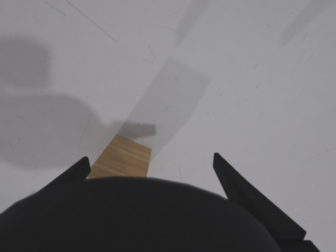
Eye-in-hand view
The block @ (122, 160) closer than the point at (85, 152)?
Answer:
yes
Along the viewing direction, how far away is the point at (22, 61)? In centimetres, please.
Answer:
14.4 centimetres
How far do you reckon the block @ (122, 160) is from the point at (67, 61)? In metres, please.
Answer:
0.107 metres
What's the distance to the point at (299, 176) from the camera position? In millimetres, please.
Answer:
194 millimetres
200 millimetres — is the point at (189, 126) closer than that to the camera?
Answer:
yes
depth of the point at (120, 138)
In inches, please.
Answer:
6.6 inches
